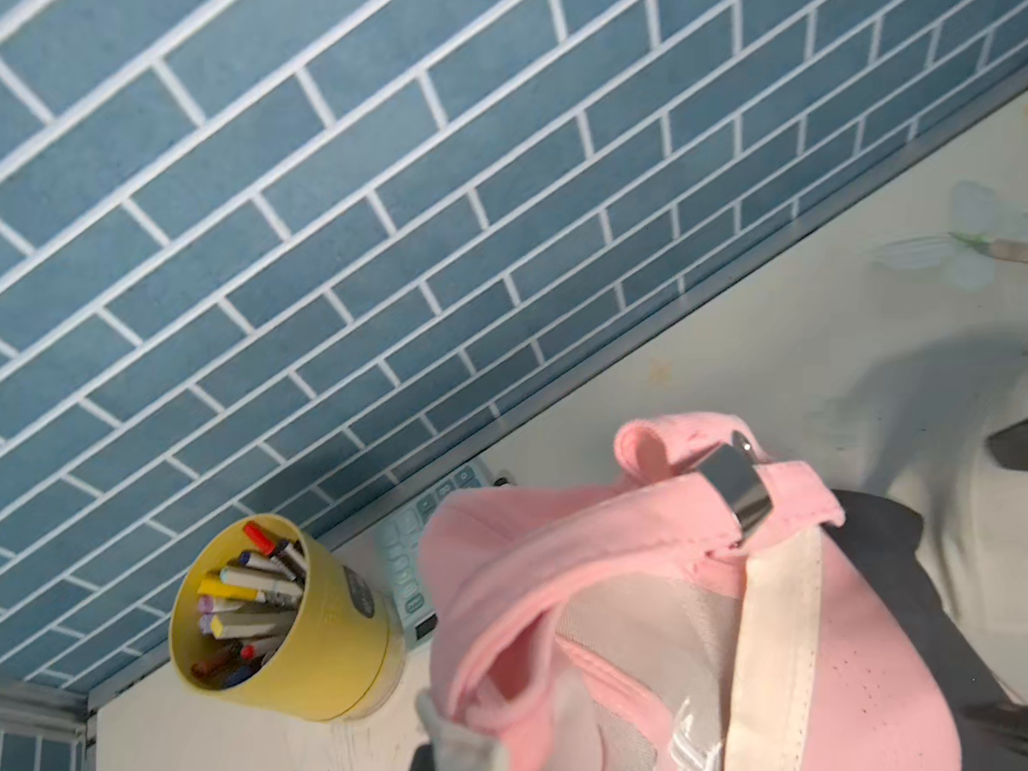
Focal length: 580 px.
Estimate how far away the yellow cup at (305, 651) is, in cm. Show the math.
Actual size ~ 17.2 cm
Edge pixels: (192, 566), (378, 706)
Apparent size = sqrt((378 - 192)**2 + (706 - 566)**2) = 233 px
Depth = focal length * actual size / apparent size = 580 * 17.2 / 233 = 42.8 cm
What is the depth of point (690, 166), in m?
0.480
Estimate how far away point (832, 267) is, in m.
0.510
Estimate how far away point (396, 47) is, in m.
0.330
